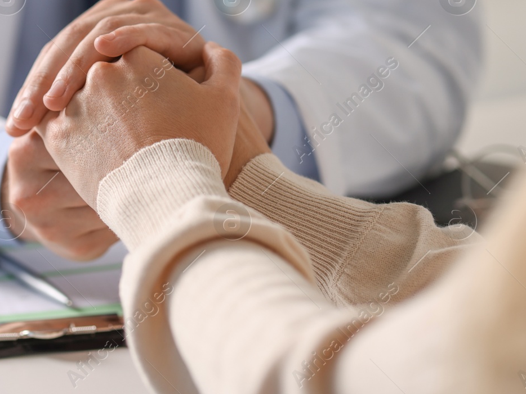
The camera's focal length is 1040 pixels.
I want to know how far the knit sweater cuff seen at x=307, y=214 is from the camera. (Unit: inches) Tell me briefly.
23.3 inches.
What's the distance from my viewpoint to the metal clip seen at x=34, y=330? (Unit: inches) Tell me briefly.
The depth is 25.0 inches.
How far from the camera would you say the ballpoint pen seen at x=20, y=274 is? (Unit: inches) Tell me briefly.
Estimated at 28.3 inches.
